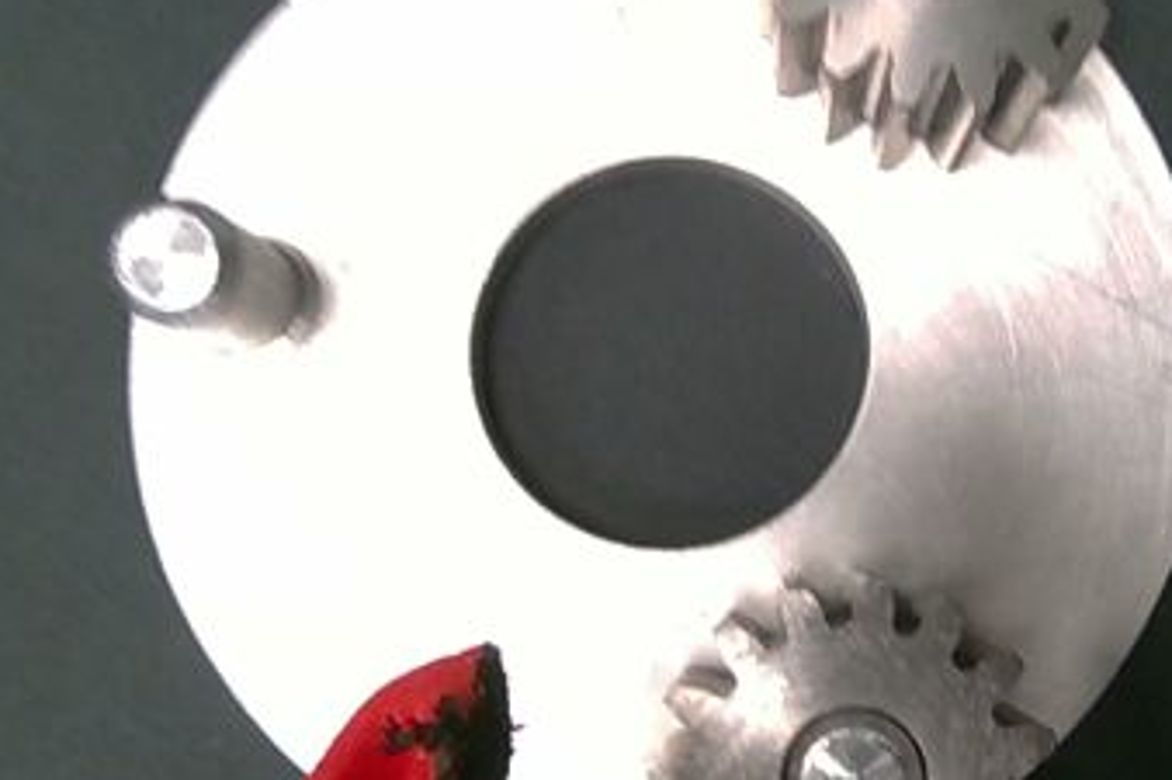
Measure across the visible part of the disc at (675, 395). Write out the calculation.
True size ≈ 13.2 cm
Opposite edges: (209, 103), (1113, 670)
Size in the image = √((1113 − 209)² + (670 − 103)²) = 1067 px
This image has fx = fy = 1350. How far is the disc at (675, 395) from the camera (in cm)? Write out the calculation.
Depth = focal length × true size ÷ size in the image = 1350 × 13.2 ÷ 1067 = 16.7 cm
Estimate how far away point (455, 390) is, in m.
0.165
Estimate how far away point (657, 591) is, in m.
0.163
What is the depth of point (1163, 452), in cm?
16.6
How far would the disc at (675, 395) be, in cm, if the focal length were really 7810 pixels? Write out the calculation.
Depth = focal length × true size ÷ size in the image = 7810 × 13.2 ÷ 1067 = 96.6 cm
